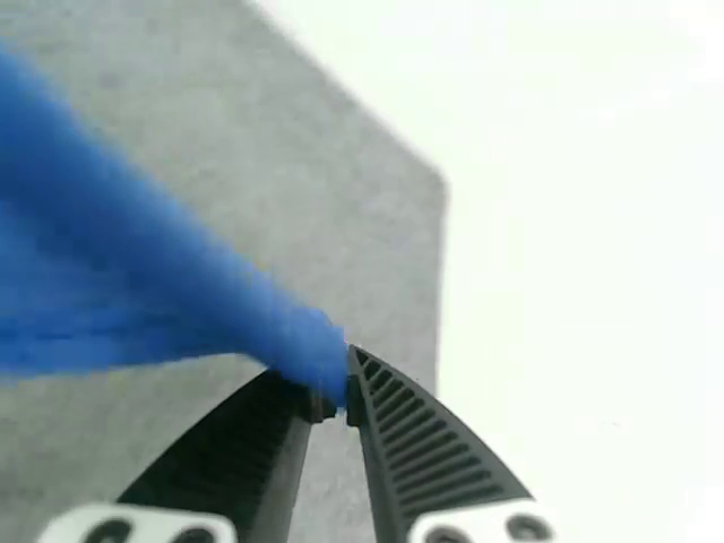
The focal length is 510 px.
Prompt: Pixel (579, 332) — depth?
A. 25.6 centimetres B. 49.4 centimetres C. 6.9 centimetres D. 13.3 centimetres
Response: B

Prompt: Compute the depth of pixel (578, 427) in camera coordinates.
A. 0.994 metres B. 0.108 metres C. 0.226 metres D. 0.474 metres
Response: D

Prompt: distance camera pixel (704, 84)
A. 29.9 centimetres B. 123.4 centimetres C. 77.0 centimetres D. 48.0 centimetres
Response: D

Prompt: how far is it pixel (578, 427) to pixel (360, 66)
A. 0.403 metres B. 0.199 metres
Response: A

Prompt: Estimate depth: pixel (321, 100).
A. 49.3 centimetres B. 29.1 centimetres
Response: A

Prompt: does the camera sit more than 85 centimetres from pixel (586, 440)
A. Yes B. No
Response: B

